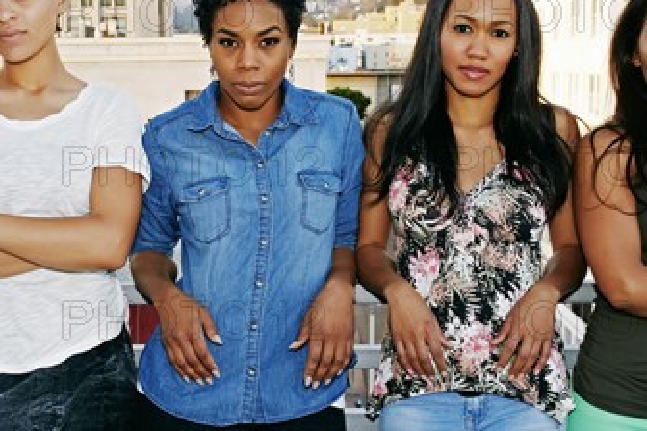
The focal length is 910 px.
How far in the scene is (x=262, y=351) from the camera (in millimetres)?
2349

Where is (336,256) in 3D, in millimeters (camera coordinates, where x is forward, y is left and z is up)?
(2503, -33, -114)

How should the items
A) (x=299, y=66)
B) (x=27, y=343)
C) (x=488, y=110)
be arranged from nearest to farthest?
1. (x=27, y=343)
2. (x=488, y=110)
3. (x=299, y=66)

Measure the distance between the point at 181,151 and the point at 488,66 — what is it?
0.85 m

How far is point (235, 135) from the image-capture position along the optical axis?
2.42m

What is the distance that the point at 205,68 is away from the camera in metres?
42.3

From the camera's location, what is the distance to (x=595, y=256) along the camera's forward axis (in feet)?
7.88

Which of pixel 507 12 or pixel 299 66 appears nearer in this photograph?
pixel 507 12

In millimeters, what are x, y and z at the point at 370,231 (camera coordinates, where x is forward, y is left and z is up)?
(2538, -130, -46)

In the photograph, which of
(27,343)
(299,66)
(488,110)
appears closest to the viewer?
(27,343)

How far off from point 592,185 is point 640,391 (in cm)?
54

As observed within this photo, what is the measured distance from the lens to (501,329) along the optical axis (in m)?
2.37

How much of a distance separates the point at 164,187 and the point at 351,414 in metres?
0.94

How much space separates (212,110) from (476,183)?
2.43ft

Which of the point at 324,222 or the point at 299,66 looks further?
the point at 299,66

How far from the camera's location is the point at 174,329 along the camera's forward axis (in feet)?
7.50

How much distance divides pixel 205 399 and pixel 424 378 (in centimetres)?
57

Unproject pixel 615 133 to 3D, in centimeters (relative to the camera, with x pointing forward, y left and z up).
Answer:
(251, -78, 22)

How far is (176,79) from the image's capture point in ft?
139

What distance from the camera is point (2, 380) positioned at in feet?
7.10

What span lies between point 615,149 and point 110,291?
4.52 ft

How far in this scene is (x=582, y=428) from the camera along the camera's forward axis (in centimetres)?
241
